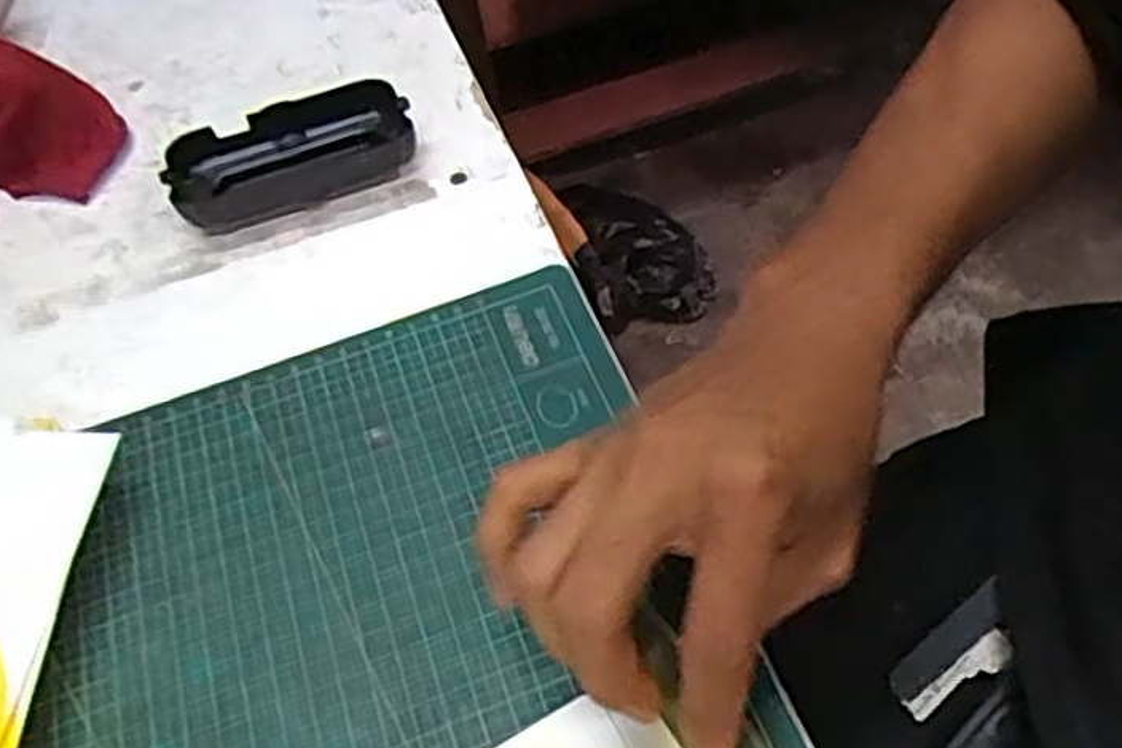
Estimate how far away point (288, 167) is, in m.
0.461
